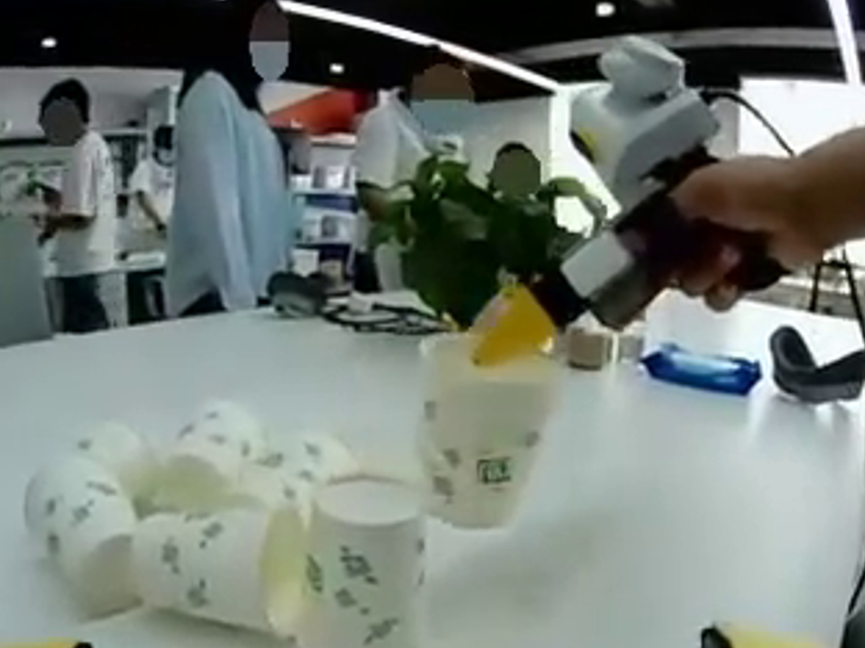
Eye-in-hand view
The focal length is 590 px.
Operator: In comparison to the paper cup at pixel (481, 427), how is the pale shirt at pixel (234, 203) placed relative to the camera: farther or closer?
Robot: Farther.
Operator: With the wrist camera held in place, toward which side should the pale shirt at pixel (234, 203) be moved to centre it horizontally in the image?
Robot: Right.
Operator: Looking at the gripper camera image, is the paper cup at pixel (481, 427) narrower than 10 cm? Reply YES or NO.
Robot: YES.
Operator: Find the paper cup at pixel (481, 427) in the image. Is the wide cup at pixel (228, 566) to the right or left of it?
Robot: Left.
